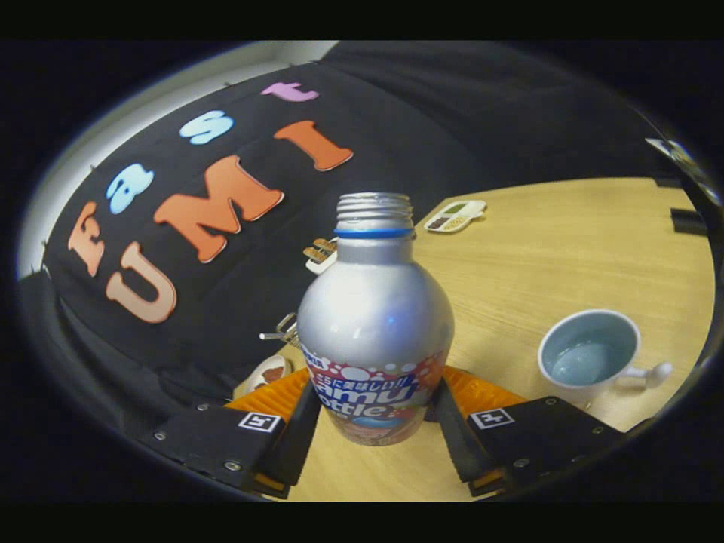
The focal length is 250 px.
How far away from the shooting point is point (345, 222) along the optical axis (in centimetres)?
8.8

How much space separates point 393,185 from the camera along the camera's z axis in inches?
25.14

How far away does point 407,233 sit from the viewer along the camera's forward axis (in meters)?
0.087

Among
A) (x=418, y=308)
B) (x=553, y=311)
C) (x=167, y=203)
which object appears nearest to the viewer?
(x=418, y=308)

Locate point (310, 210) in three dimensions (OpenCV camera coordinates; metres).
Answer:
(-0.132, -0.178, 0.604)

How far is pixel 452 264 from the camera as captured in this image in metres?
0.375

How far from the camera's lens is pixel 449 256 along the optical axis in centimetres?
40.0

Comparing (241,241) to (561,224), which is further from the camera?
(241,241)

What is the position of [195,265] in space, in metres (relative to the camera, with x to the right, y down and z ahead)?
(-0.440, -0.022, 0.549)

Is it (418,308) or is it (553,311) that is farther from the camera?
(553,311)

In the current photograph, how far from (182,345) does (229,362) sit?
16.7 centimetres

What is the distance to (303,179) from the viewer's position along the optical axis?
57.4 centimetres

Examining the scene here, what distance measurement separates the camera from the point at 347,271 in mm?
88

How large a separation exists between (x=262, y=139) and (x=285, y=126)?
0.071 meters

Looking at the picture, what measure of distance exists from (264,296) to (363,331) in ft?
2.009

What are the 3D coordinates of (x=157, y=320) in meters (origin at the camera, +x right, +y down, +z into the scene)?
(-0.613, 0.156, 0.534)

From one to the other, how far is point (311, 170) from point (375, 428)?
0.624 metres

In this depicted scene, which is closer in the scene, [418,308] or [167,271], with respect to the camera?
[418,308]

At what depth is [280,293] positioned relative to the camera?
0.640 meters

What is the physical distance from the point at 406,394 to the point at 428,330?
0.034 meters

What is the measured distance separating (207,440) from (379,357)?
0.071 metres

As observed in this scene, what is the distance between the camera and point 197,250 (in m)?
0.541

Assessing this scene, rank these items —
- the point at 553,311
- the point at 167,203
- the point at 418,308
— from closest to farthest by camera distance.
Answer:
1. the point at 418,308
2. the point at 553,311
3. the point at 167,203
